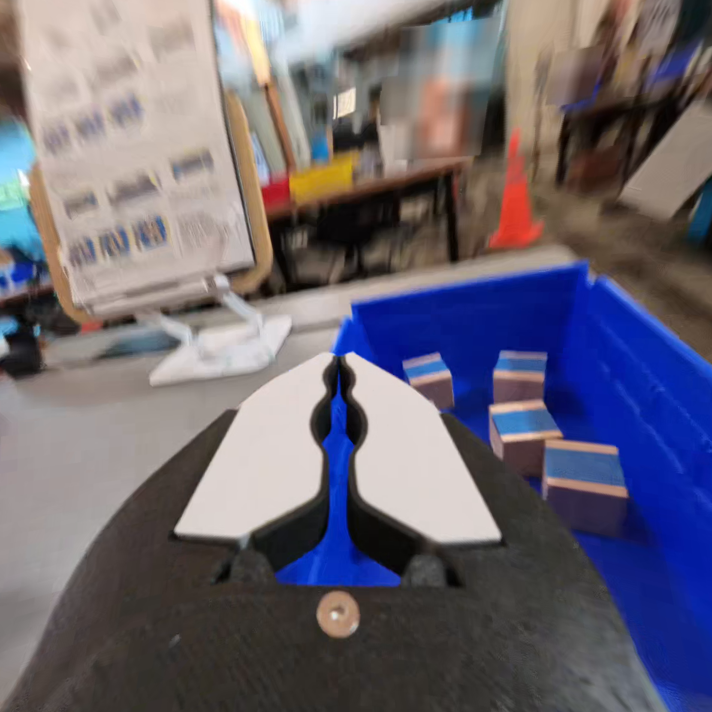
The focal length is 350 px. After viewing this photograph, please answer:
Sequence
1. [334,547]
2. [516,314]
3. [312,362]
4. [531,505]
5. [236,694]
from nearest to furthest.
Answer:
[236,694] < [531,505] < [312,362] < [334,547] < [516,314]

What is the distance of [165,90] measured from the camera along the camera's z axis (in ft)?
1.389

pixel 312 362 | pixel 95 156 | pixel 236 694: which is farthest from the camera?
pixel 95 156

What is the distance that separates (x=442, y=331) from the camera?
0.362 metres

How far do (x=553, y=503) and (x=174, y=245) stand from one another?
1.563 ft

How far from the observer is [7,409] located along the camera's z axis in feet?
1.973

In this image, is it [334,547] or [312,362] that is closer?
[312,362]

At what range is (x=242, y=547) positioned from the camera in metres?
0.061

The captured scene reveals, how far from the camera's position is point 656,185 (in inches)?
80.08

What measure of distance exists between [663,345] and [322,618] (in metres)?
0.244

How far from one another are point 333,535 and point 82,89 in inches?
24.22

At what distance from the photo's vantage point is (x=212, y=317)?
773 millimetres

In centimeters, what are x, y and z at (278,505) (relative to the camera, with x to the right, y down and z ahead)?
(-1.6, 3.1, 6.8)

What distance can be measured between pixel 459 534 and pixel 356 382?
56mm

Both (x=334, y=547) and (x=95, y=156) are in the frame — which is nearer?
(x=334, y=547)

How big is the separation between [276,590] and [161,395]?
544mm

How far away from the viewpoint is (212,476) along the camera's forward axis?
0.074m

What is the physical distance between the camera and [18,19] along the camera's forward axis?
0.475 meters

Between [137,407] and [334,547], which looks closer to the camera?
[334,547]

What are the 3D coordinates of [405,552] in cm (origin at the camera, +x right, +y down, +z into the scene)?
(1.0, 3.9, 6.7)

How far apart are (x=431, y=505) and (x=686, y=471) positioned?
19.7 cm

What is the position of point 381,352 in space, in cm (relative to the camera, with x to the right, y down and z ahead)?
(2.7, -0.2, 38.3)

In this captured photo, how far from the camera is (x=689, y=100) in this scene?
331.3 centimetres
